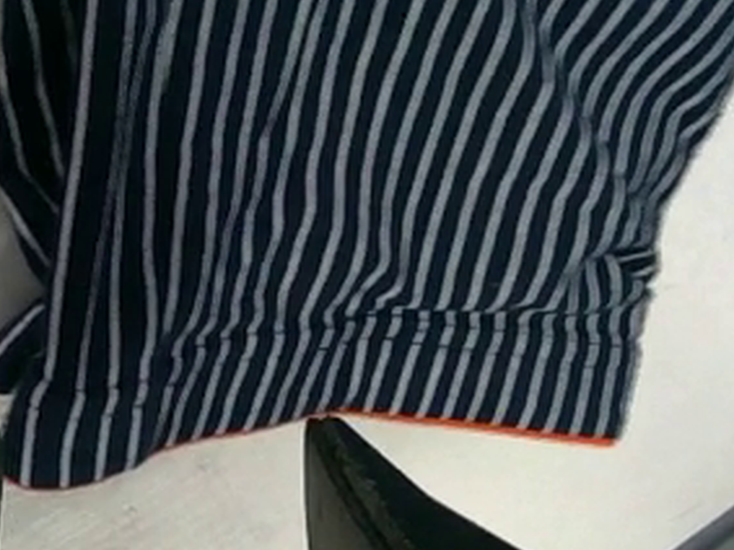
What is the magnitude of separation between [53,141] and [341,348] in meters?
0.077

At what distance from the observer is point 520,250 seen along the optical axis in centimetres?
22.2

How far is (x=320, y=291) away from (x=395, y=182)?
0.084ft

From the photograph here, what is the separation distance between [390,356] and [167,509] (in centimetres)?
6.0

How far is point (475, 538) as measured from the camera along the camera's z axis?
0.098 m

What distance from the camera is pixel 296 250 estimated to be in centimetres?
19.6

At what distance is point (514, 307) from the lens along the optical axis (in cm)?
22.8

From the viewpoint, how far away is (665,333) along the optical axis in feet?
0.989

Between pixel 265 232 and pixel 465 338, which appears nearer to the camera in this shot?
pixel 265 232

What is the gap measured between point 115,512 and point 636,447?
17.2 cm

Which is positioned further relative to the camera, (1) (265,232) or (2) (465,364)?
(2) (465,364)

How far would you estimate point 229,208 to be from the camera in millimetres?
184

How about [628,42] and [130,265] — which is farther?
[628,42]

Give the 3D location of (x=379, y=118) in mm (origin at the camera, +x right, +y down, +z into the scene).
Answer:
(2, -30, 197)

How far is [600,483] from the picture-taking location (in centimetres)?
31.8

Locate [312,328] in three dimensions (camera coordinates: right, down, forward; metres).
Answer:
(-0.011, 0.011, 0.207)

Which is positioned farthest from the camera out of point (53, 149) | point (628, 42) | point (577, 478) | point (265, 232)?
point (577, 478)

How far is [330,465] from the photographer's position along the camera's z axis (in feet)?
0.394

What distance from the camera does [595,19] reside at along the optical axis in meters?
0.217

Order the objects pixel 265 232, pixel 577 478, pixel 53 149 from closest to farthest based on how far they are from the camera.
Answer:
1. pixel 53 149
2. pixel 265 232
3. pixel 577 478

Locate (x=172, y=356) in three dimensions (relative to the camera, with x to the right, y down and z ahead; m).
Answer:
(-0.037, 0.015, 0.189)

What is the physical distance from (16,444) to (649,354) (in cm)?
18.9

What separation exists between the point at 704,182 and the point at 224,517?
0.151 m
